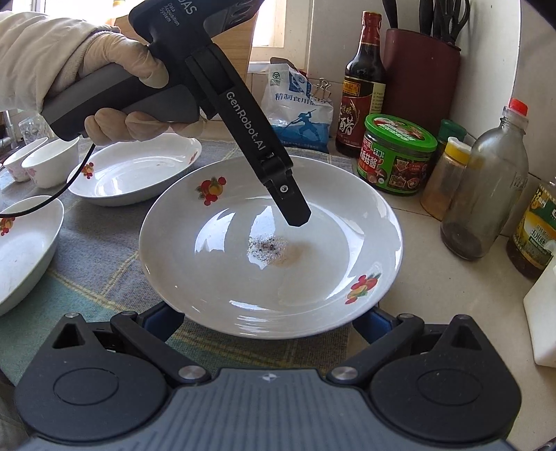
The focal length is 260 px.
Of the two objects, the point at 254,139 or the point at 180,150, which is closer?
the point at 254,139

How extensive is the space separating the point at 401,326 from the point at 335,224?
0.116 metres

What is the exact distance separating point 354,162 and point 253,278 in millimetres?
297

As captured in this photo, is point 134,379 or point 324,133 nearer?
point 134,379

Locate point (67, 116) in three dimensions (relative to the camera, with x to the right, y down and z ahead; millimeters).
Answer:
(-150, -90, 134)

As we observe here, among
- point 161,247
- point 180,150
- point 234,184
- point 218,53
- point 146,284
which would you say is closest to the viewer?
point 218,53

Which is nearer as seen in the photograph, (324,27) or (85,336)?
(85,336)

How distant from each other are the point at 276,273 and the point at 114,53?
0.614ft

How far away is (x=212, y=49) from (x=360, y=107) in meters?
0.296

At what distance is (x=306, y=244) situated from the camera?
0.176m

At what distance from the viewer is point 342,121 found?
1.226 ft

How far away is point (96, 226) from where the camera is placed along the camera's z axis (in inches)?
9.14

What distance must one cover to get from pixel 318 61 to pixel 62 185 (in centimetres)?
49.5

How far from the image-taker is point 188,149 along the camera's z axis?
0.325 meters

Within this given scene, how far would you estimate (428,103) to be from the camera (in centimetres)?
30.9

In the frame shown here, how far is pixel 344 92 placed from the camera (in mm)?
348

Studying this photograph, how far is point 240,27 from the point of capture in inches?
13.98

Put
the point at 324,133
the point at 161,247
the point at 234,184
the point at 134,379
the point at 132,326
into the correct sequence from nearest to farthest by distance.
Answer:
the point at 134,379 → the point at 132,326 → the point at 161,247 → the point at 234,184 → the point at 324,133

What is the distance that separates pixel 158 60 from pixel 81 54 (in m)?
0.081

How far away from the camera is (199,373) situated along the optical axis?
0.055 metres

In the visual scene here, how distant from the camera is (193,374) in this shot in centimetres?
5.5

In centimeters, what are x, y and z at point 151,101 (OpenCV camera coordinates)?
(-8.2, -9.4, 15.0)

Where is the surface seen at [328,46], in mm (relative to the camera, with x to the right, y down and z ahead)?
(112, -357, 382)
